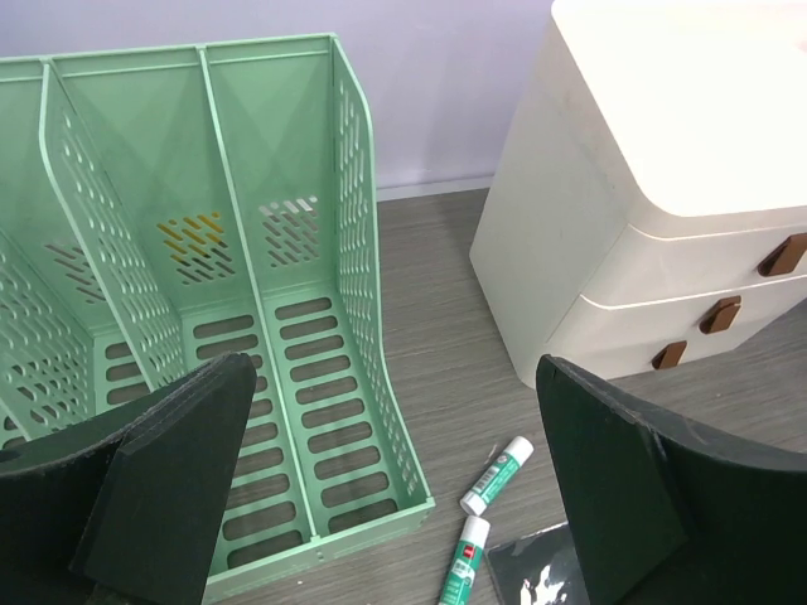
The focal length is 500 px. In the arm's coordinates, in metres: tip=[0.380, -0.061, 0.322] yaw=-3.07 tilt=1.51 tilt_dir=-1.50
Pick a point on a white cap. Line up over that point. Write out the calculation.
White cap: pixel (477, 528)
Where the gripper would land: (368, 530)
Gap right in the picture ≈ 0.088 m
Gap up in the picture ≈ 0.015 m
Picture right, in the arm's axes = (cos(yaw), sin(yaw)) = (cos(-3.07), sin(-3.07)) = (-0.997, -0.072)
Picture up, in the arm's axes = (-sin(yaw), cos(yaw)) = (0.072, -0.997)
Move = gap right × picture right + gap up × picture up = 0.088 × (-0.997, -0.072) + 0.015 × (0.072, -0.997) = (-0.087, -0.021) m
New position = tip + move = (0.380, -0.061) + (-0.087, -0.021) = (0.293, -0.082) m
Length of the move = √((-0.087)² + (-0.021)²) = 0.089 m
Already lined up (within 0.02 m)? 0.089 ≥ 0.02, so no
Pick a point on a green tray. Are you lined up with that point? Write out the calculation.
Green tray: pixel (189, 223)
Where the gripper would land: (368, 530)
Gap right in the picture ≈ -0.152 m
Gap up in the picture ≈ 0.212 m
Picture right, in the arm's axes = (cos(yaw), sin(yaw)) = (cos(-3.07), sin(-3.07)) = (-0.997, -0.072)
Picture up, in the arm's axes = (-sin(yaw), cos(yaw)) = (0.072, -0.997)
Move = gap right × picture right + gap up × picture up = -0.152 × (-0.997, -0.072) + 0.212 × (0.072, -0.997) = (0.167, -0.200) m
New position = tip + move = (0.380, -0.061) + (0.167, -0.200) = (0.547, -0.261) m
Length of the move = √(0.167² + (-0.200)²) = 0.261 m
Lined up (within 0.02 m)? 0.261 ≥ 0.02, so no
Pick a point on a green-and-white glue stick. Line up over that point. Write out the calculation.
Green-and-white glue stick: pixel (517, 453)
Where the gripper would land: (368, 530)
Gap right in the picture ≈ 0.129 m
Gap up in the picture ≈ 0.076 m
Picture right, in the arm's axes = (cos(yaw), sin(yaw)) = (cos(-3.07), sin(-3.07)) = (-0.997, -0.072)
Picture up, in the arm's axes = (-sin(yaw), cos(yaw)) = (0.072, -0.997)
Move = gap right × picture right + gap up × picture up = 0.129 × (-0.997, -0.072) + 0.076 × (0.072, -0.997) = (-0.123, -0.085) m
New position = tip + move = (0.380, -0.061) + (-0.123, -0.085) = (0.257, -0.146) m
Length of the move = √((-0.123)² + (-0.085)²) = 0.150 m
Already lined up (within 0.02 m)? 0.150 ≥ 0.02, so no
